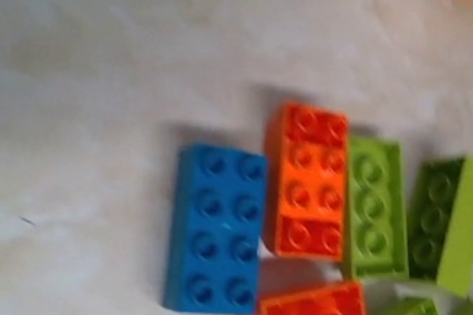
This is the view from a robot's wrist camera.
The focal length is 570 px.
Q1. If a loop walks image rows from top to bottom, which of the blue lego at 212,276 or the orange brick at 305,138 does it hit last?
A1. the blue lego

Q2. With x counting up from the image's left edge, would assigning the blue lego at 212,276's x to the orange brick at 305,138 by mistake give an x that is too small or too large?
A2. too small

